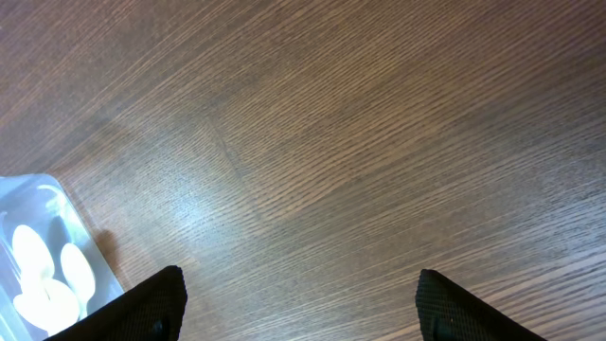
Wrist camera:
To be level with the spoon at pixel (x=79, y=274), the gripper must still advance 139 mm.
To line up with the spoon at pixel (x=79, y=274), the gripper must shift left.
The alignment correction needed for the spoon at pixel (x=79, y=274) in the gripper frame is 202 mm to the left and 130 mm down.
